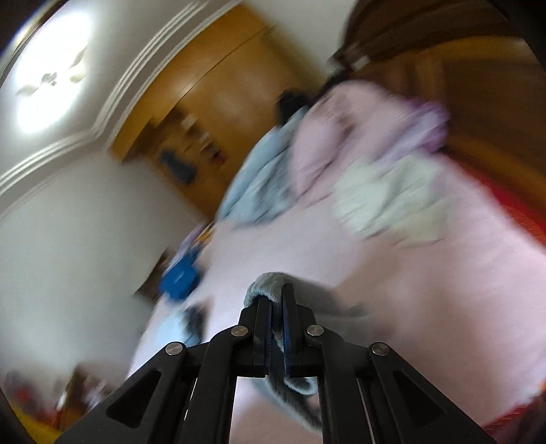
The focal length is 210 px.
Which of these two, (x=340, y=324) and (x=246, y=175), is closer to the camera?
(x=340, y=324)

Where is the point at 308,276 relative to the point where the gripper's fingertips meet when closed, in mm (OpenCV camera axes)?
(86, 76, 431)

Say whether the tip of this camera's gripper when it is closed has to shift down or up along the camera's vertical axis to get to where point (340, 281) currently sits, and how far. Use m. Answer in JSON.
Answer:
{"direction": "down", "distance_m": 0.074}

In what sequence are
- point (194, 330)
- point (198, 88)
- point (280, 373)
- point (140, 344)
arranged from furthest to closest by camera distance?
point (198, 88) → point (140, 344) → point (194, 330) → point (280, 373)

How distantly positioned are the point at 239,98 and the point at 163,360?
2.69 metres

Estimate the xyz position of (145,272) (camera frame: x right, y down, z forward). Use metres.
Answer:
(-1.685, 0.481, 2.319)

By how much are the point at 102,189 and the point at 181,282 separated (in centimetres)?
233.6

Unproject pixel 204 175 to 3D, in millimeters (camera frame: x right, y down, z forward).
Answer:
(-1160, -971, 3194)

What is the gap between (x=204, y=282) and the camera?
0.98 meters

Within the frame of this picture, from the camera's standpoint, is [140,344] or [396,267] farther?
[140,344]

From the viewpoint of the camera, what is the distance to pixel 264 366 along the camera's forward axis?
0.203 feet

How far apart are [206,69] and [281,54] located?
3.019 feet

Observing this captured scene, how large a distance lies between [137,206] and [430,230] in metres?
3.27

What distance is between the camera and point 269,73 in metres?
1.92

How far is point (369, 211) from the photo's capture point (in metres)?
0.51

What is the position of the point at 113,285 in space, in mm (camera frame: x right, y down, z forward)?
(-1875, 578, 1840)

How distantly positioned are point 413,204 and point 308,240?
0.35 meters

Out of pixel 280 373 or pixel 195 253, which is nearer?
pixel 280 373

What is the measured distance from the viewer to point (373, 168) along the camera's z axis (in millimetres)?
602

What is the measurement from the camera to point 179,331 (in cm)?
63.9

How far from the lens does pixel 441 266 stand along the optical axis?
0.31 metres

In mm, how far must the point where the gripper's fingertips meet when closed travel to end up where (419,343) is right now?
305

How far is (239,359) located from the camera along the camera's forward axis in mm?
63

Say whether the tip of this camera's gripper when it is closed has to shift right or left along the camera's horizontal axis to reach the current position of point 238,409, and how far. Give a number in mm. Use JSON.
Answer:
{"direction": "left", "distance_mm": 92}

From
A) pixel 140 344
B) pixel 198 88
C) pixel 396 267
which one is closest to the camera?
pixel 396 267

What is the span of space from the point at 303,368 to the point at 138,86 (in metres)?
3.23

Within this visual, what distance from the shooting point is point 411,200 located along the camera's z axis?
433mm
